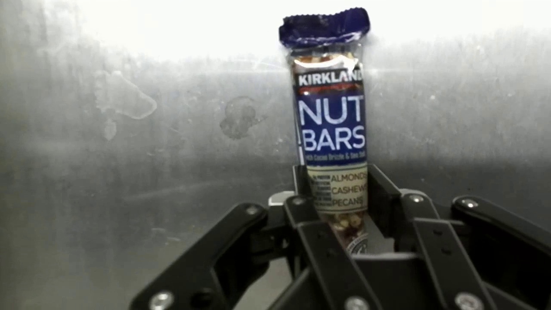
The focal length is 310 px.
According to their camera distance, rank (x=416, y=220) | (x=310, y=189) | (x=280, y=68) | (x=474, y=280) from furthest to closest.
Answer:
(x=280, y=68)
(x=310, y=189)
(x=416, y=220)
(x=474, y=280)

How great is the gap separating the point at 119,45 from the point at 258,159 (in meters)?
0.095

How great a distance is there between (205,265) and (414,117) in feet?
0.419

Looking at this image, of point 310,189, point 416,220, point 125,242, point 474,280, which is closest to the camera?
point 474,280

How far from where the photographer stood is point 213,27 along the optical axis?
0.163 m

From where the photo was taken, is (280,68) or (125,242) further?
(125,242)

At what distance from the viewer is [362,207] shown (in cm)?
15.4

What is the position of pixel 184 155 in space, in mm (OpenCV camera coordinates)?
(-53, 2, 176)

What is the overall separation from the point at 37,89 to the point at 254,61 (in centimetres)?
11.8

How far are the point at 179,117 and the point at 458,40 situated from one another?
14.9 cm

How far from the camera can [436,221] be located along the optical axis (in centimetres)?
10.2

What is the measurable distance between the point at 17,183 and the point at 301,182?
0.513 feet

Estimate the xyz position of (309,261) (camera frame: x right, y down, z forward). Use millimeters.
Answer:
(9, 30, 86)

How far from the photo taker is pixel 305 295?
3.11 inches

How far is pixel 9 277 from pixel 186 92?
147 mm

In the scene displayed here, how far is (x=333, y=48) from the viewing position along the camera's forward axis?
0.484ft

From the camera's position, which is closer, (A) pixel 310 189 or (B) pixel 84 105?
(A) pixel 310 189

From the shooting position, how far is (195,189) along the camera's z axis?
17.9 centimetres

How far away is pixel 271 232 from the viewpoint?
0.117m

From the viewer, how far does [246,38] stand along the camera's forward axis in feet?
0.535

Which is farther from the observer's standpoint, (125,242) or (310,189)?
(125,242)

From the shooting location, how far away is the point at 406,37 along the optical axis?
157 mm

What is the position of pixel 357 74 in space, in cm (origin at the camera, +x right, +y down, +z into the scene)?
(3.6, -3.5, 14.5)
